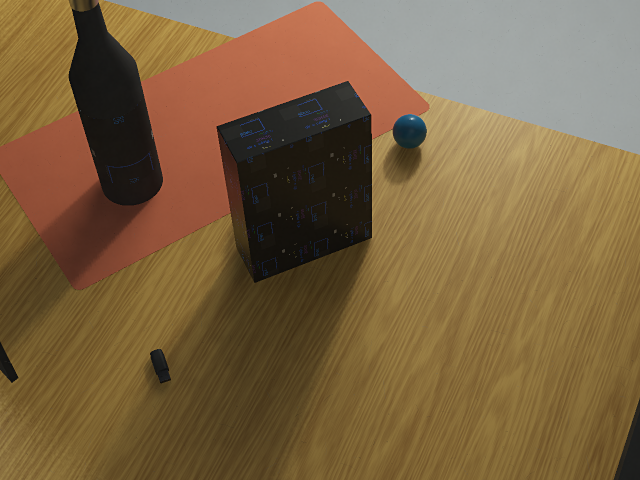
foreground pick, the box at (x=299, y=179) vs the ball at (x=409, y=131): the box
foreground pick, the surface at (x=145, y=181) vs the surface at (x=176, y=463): the surface at (x=176, y=463)
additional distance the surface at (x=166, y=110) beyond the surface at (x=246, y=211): 0.278 m
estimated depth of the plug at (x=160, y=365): 1.167 m
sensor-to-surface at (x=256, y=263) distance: 1.215 m
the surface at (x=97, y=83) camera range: 1.167 m
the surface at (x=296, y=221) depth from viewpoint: 1.190 m
